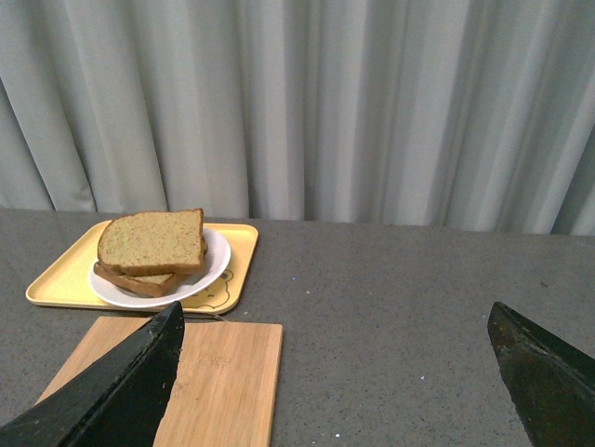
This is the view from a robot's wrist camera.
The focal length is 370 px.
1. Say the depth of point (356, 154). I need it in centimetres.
66.4 centimetres from the camera.
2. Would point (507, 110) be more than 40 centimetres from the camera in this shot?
Yes
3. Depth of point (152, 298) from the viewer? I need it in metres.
I'd estimate 0.510 metres.
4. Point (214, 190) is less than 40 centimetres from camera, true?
No
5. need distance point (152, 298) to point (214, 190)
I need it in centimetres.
It's about 26.3 centimetres.
